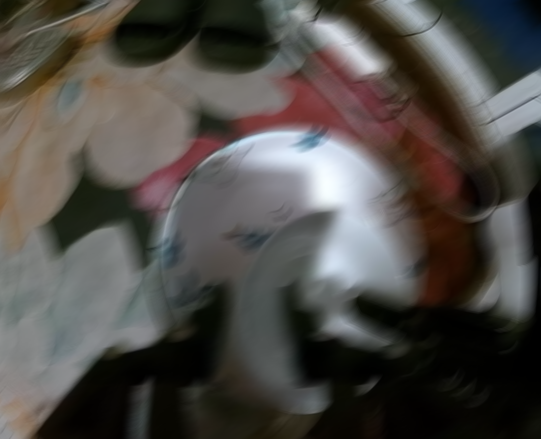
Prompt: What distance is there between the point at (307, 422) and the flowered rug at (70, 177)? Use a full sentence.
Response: Going straight from the point at (307, 422) to the flowered rug at (70, 177) covers 30 centimetres.

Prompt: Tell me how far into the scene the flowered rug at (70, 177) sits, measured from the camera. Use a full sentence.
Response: The distance from the camera to the flowered rug at (70, 177) is 14 centimetres.

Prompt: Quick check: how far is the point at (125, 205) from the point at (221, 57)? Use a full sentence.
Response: Taking depth into account, the point at (125, 205) and the point at (221, 57) are 18 centimetres apart.

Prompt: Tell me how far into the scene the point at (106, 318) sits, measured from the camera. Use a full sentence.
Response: The camera sees the point at (106, 318) at a depth of 13 centimetres.

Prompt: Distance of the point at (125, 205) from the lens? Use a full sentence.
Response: The estimated depth of the point at (125, 205) from the camera is 15 centimetres.

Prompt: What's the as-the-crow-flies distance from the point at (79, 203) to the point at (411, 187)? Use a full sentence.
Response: The estimated distance from the point at (411, 187) to the point at (79, 203) is 37 centimetres.

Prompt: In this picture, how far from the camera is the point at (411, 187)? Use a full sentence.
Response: The camera is separated from the point at (411, 187) by 27 centimetres.

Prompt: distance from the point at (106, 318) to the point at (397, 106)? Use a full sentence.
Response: The point at (106, 318) and the point at (397, 106) sit about 46 centimetres from each other.

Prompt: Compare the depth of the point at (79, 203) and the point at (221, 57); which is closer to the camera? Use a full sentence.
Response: Depth-wise, of the point at (79, 203) and the point at (221, 57), the nearer is the point at (79, 203).

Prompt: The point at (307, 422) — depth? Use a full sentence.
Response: Along the camera's viewing axis, the point at (307, 422) is 15 centimetres out.

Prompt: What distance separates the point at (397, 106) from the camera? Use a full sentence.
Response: The point at (397, 106) has a depth from the camera of 31 centimetres.

